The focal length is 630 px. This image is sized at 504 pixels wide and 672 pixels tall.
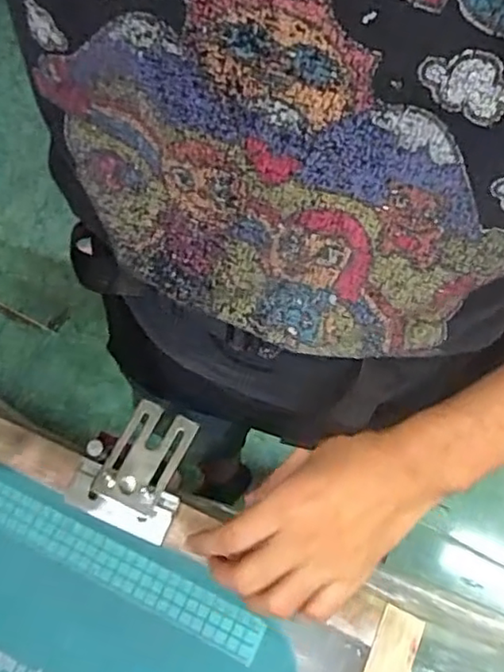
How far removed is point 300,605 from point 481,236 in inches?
10.53

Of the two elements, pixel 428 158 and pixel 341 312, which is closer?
pixel 428 158

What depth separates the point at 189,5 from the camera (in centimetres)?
19.6

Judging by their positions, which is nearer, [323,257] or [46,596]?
[323,257]

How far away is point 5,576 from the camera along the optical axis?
0.490m

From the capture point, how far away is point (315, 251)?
10.08 inches

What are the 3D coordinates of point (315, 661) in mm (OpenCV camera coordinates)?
(46, 236, 451)

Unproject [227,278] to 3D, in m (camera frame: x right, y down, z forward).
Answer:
(-0.011, -0.026, 0.282)

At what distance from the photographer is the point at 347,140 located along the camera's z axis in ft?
0.707

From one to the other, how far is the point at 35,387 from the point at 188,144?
1389 mm

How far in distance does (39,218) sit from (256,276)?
173.0cm

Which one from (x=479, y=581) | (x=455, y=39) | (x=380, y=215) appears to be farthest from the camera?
(x=479, y=581)

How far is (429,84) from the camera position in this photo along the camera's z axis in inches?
7.14

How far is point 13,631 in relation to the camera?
18.57 inches

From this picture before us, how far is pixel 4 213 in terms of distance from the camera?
72.52 inches

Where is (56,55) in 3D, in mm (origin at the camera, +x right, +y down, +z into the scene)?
(-73, -106, 237)

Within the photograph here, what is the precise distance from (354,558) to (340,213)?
22.9 centimetres

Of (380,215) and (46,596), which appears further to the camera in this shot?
(46,596)

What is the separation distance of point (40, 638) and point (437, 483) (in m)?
0.317

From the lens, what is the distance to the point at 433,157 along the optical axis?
0.199 meters

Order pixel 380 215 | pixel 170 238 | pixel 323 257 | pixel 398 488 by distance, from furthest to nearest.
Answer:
pixel 398 488 > pixel 170 238 > pixel 323 257 > pixel 380 215

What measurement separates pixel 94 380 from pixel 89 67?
1349 millimetres

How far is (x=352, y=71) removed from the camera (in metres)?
0.193
